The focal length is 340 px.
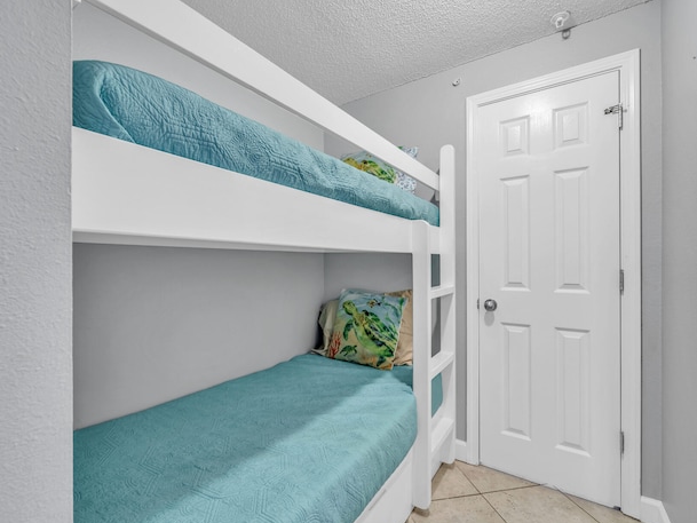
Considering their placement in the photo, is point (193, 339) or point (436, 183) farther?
point (436, 183)

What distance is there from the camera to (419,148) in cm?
213

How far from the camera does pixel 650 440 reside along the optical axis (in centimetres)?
149

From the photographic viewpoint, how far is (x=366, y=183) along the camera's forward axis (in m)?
1.19

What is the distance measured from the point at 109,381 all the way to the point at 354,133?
1.28m

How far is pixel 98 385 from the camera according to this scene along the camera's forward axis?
1.25m

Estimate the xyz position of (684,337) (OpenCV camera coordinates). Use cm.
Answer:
(120, 27, 121)

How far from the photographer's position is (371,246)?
1.21m

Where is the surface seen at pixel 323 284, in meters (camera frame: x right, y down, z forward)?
(-0.18, 0.17, 2.44)

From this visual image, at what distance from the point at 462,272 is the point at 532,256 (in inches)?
14.4

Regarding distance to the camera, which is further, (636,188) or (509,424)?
(509,424)

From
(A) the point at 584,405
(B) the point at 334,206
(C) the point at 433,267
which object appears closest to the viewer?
(B) the point at 334,206

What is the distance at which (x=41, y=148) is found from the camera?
40 cm

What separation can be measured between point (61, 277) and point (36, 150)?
0.50 feet

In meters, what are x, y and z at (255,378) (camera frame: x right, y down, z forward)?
(-0.47, 0.59, 1.71)

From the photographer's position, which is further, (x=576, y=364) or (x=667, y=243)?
(x=576, y=364)

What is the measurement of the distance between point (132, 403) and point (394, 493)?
108 cm

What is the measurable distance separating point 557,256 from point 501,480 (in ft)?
3.88

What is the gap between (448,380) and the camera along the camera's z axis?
190 cm

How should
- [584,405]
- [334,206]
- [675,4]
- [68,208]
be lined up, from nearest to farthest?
[68,208] → [334,206] → [675,4] → [584,405]

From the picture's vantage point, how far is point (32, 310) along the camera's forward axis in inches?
15.4

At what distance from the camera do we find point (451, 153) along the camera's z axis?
1.87 metres

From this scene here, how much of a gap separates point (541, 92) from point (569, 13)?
0.33 meters
